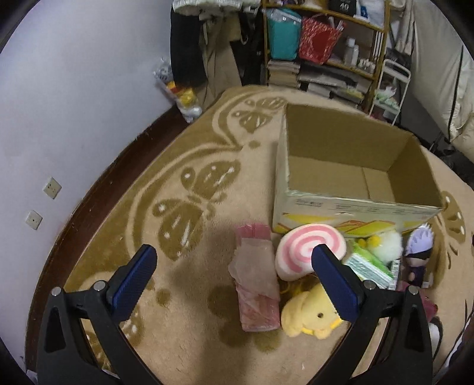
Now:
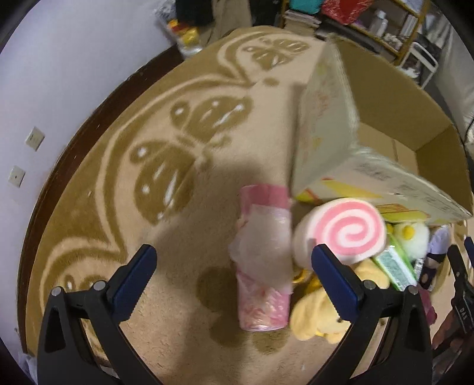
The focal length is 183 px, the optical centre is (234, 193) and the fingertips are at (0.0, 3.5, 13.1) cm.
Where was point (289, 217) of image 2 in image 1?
[270, 245]
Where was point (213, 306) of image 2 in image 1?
[221, 314]
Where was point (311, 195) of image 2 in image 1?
[283, 227]
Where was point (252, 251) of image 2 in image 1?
[245, 269]
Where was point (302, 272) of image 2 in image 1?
[287, 285]
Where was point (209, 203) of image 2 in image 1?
[214, 241]
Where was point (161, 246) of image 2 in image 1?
[180, 273]
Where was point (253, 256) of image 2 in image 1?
[246, 272]
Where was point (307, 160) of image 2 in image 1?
[276, 202]
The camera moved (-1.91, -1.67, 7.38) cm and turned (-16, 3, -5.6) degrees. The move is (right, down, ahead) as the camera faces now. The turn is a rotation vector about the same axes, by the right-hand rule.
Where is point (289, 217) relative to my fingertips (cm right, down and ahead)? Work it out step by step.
Match in image 1: (270, 245)
Lens distortion: small
Without the rotation = (270, 245) rotated by (16, -3, 5.6) degrees = (256, 195)
Shift in x = 256 - 289 = -33 px
Pixels from centre = 256 - 234 = 22 px
Depth = (focal length * move right - pixels from centre * move ahead) / shift = (183 * (-1.91) - 22 * 7.38) / (-33) = (-349.53 - 162.36) / (-33) = -511.89 / (-33) = 15.5 cm
Right of the camera: about 4.8 cm
Down from the camera: about 2.2 cm
From the fingertips = (right, down, depth) - fingertips = (4.8, 2.2, 15.5) - (0.0, 3.5, 13.1) = (4.8, -1.3, 2.4) cm
Between the fingers? no
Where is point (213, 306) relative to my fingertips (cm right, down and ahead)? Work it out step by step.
Match in image 1: (221, 314)
Lens distortion: too large to triangulate
Depth: about 14.6 cm
Right of the camera: about -1.9 cm
Down from the camera: about 10.5 cm
From the fingertips = (right, down, depth) - fingertips = (-1.9, 10.5, 14.6) - (0.0, 3.5, 13.1) = (-1.9, 7.0, 1.5) cm
Between the fingers? no
